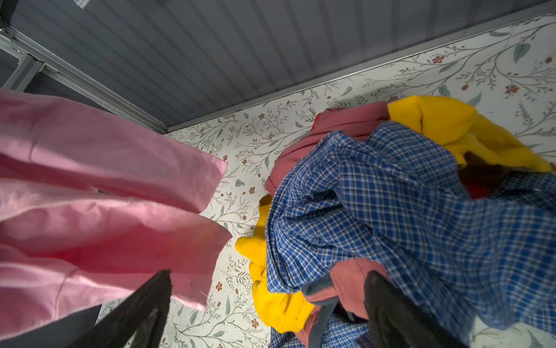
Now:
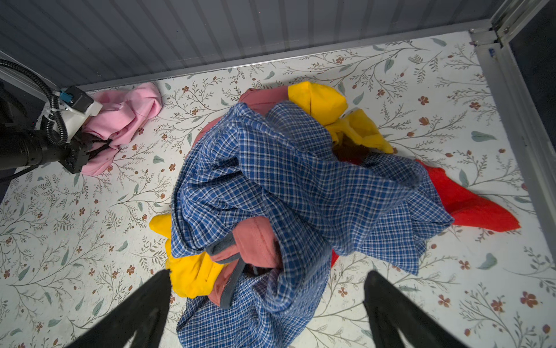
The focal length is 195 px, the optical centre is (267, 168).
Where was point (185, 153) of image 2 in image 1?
[264, 177]
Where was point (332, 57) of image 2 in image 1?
[427, 58]
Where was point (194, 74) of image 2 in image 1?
[268, 102]
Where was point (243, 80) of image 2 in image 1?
[317, 100]
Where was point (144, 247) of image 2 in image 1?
[229, 266]
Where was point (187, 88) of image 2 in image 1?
[263, 115]
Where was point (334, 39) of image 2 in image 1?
[426, 37]
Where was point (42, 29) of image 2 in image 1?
[159, 85]
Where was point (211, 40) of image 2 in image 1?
[284, 67]
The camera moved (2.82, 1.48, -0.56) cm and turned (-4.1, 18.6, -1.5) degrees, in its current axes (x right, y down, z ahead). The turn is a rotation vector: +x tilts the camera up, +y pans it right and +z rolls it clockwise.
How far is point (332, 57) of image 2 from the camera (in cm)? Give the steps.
In image 1: (427, 58)
Lens distortion: small, but non-square pixels can throw off triangulation
Estimated depth ≈ 42.1 cm
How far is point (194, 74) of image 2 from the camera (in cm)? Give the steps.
In image 1: (268, 102)
Lens distortion: small, but non-square pixels can throw off triangulation
Estimated depth ≈ 49.7 cm
